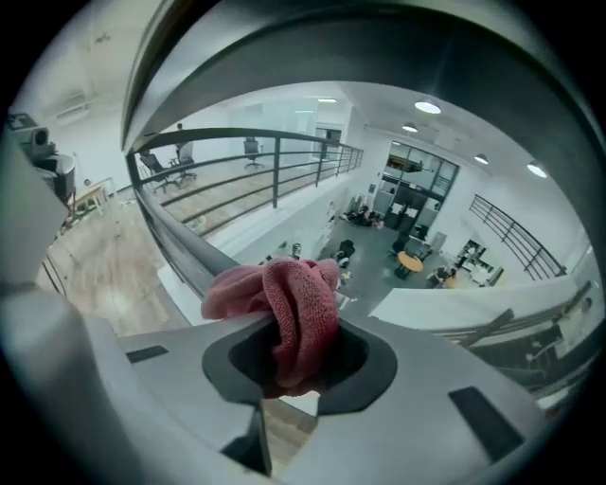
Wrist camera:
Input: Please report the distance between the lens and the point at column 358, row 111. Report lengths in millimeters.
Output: 3549 mm
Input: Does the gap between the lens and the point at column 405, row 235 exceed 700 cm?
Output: no
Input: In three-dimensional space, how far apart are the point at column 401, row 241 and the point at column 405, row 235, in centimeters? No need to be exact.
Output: 31 cm
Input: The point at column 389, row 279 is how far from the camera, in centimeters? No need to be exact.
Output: 472 cm
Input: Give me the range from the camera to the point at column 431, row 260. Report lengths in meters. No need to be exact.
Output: 5.74 m
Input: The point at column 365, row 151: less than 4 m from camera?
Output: no
